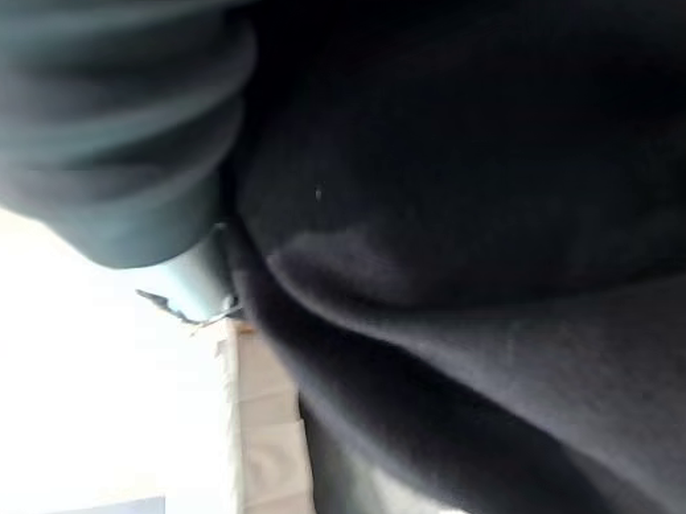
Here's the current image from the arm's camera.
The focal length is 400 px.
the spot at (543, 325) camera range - 5.8 cm.
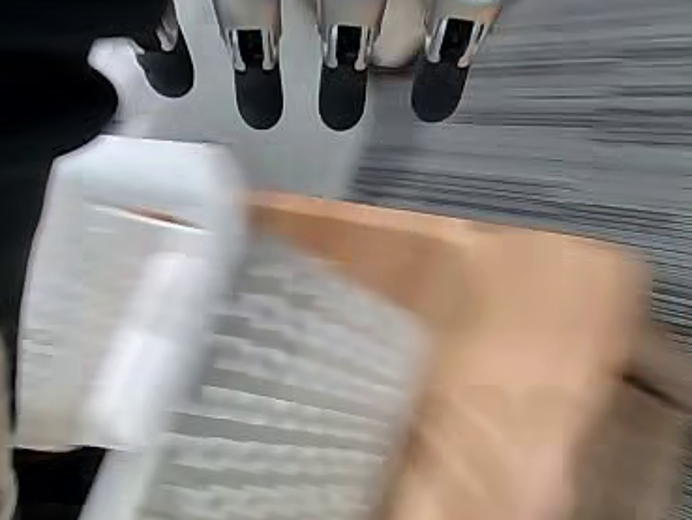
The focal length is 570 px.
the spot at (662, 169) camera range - 76.4 cm.
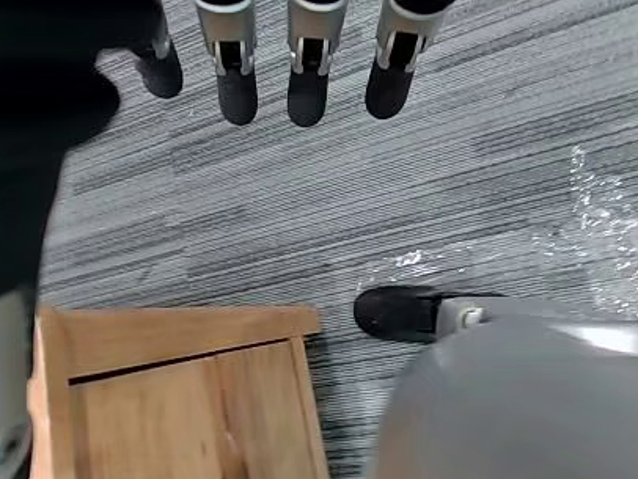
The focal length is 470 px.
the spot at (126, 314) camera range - 31.4 cm.
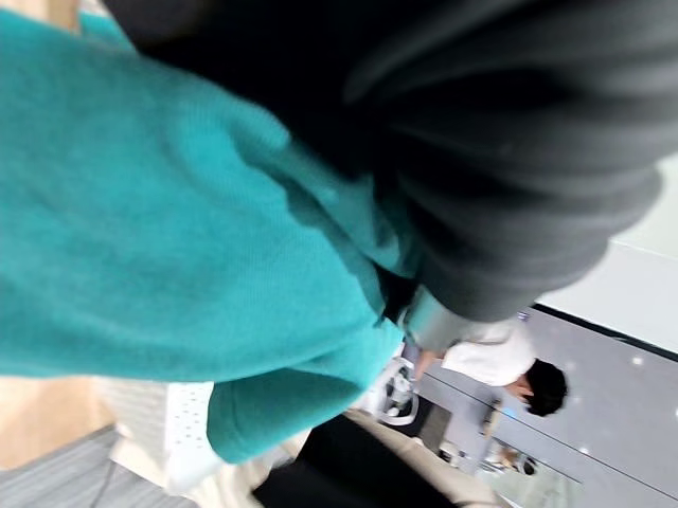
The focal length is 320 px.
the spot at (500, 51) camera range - 7.5 cm.
